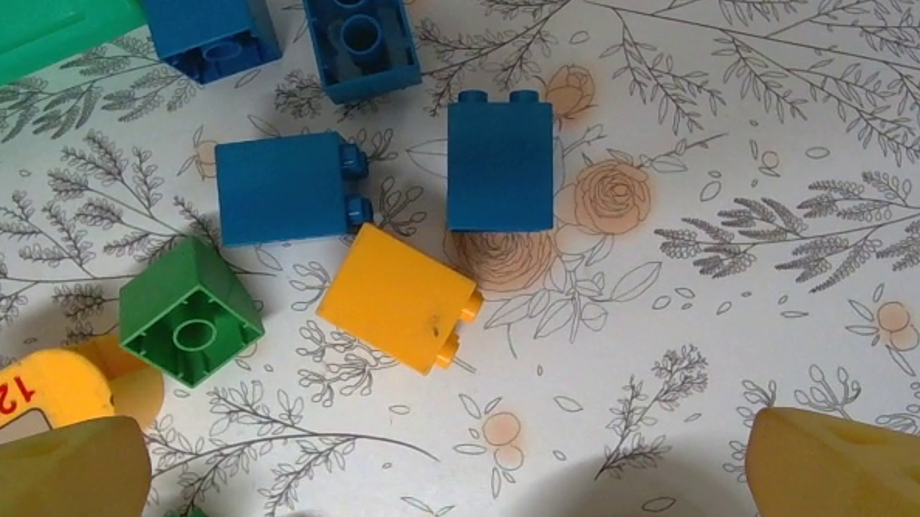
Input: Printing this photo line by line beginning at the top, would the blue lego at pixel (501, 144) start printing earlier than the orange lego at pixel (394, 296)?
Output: Yes
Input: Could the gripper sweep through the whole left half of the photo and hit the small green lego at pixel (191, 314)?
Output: Yes
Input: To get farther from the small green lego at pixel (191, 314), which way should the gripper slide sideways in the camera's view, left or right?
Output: Right
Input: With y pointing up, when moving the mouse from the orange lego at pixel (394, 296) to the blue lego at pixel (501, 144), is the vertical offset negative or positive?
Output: Positive
